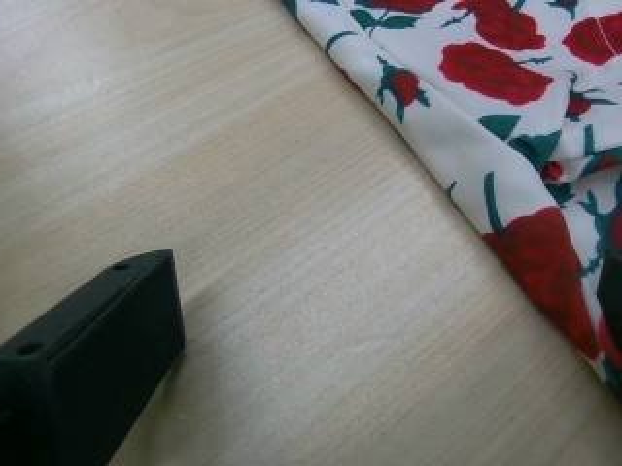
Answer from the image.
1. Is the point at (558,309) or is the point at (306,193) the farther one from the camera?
the point at (306,193)
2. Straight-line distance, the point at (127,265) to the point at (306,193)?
0.050 m
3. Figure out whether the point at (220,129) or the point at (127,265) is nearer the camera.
the point at (127,265)
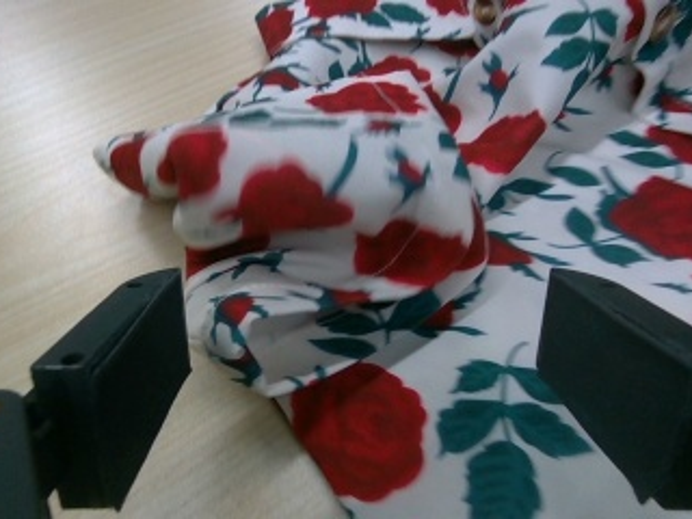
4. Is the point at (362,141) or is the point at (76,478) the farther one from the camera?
the point at (362,141)
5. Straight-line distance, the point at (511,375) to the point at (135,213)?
0.135 m
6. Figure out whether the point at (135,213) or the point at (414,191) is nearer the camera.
the point at (414,191)
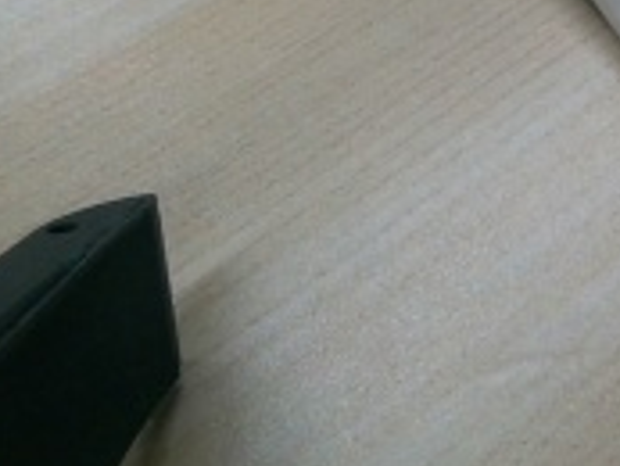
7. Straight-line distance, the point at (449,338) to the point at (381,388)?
0.010 m
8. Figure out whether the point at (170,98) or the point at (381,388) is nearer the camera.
the point at (381,388)
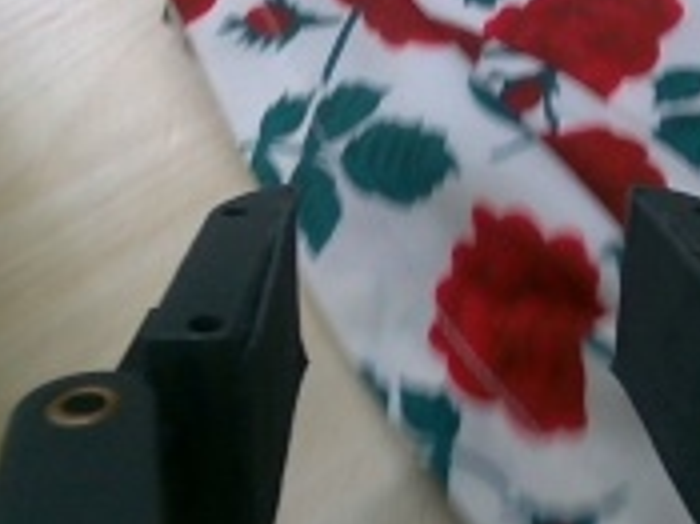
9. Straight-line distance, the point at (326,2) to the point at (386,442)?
0.092 m
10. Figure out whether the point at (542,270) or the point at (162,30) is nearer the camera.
the point at (542,270)
